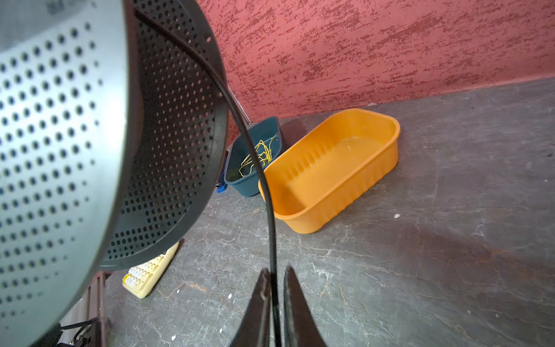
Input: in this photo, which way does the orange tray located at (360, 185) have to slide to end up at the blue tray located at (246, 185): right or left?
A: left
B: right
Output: A: left
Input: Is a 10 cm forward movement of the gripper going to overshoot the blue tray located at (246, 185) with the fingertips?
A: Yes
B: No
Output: B: No
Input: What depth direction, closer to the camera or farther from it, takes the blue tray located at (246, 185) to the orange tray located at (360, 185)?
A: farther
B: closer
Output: B: closer
